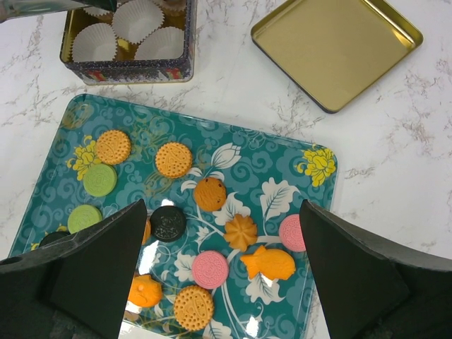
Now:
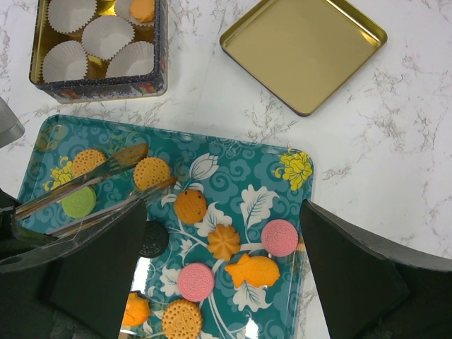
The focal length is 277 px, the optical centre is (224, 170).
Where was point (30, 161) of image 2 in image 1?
[55, 137]
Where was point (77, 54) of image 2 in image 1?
[106, 37]
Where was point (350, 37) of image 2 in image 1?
[384, 36]
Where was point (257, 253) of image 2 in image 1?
[274, 246]
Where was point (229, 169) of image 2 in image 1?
[251, 160]
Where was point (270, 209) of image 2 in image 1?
[290, 203]
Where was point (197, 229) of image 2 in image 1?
[215, 217]
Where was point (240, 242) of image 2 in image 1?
[257, 234]
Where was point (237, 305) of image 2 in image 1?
[250, 296]
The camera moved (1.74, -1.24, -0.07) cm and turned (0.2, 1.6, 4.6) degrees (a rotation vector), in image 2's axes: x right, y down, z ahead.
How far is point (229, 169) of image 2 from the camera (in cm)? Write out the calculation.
Match in image 1: (251, 160)
Lens distortion: small
With the camera's turn undone = (251, 160) rotated by (-0.2, -1.6, -4.6) degrees = (242, 159)
Parallax in x = 242 − 229 = 13 px
Pixels from centre = 242 − 224 = 18 px
Depth = (focal length × move right − pixels from centre × move ahead) ÷ parallax = (277 × 1.74 − 18 × (-0.07)) ÷ 13 = (481.98 − (-1.26)) ÷ 13 = 483.24 ÷ 13 = 37.2 cm
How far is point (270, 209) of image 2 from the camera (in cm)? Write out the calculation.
Match in image 1: (290, 203)
Lens distortion: small
With the camera's turn undone = (290, 203) rotated by (-0.2, -1.6, -4.6) degrees = (284, 199)
Parallax in x = 284 − 270 = 14 px
Pixels from centre = 284 − 224 = 60 px
Depth = (focal length × move right − pixels from centre × move ahead) ÷ parallax = (277 × 1.74 − 60 × (-0.07)) ÷ 14 = (481.98 − (-4.2)) ÷ 14 = 486.18 ÷ 14 = 34.7 cm
